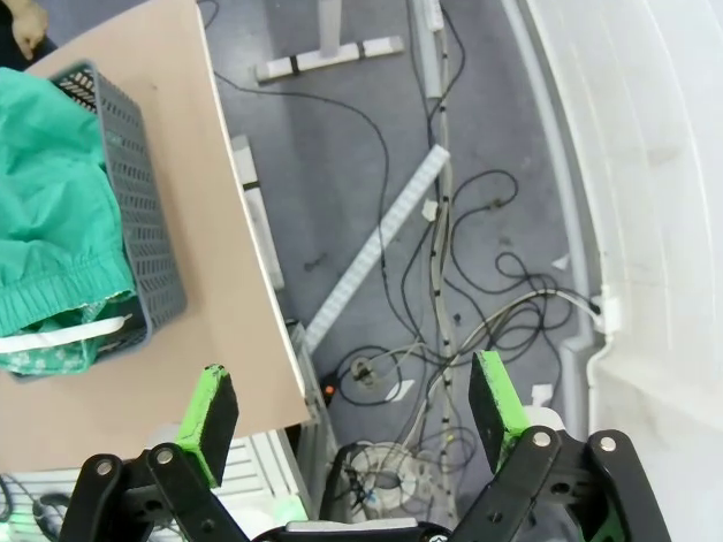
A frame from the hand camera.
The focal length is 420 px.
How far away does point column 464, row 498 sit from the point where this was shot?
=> I'd say 4.8 ft.
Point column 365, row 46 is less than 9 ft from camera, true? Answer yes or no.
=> yes
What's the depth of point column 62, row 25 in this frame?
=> 4.0 ft or so.
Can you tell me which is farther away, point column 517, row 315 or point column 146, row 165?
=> Point column 517, row 315 is more distant.
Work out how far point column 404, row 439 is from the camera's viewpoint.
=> Approximately 4.6 ft.
